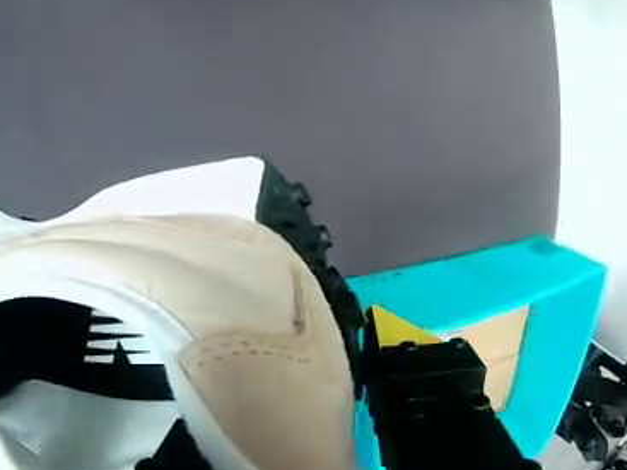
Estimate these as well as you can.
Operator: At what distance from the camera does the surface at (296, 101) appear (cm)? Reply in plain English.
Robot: The range from the camera to the surface at (296, 101) is 35.1 cm.
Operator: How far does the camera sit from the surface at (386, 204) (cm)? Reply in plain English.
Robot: From where the picture was taken, the surface at (386, 204) is about 40.2 cm away.
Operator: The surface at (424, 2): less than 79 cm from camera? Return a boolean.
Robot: true
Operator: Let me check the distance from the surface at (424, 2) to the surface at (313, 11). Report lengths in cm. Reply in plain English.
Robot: Straight-line distance, the surface at (424, 2) to the surface at (313, 11): 13.2 cm.
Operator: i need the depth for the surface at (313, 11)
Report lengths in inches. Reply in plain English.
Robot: The estimated depth of the surface at (313, 11) from the camera is 12.7 in.
